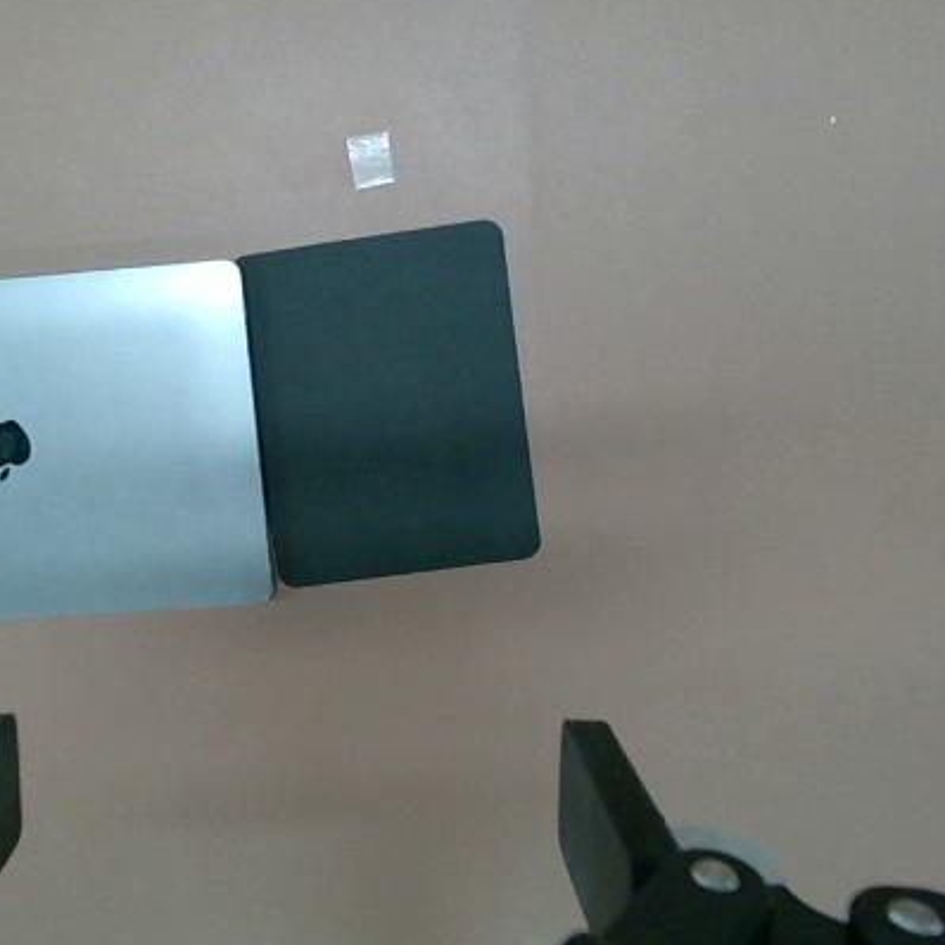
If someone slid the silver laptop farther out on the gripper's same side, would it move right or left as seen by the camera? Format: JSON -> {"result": "left"}
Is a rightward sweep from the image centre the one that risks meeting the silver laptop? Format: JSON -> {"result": "no"}
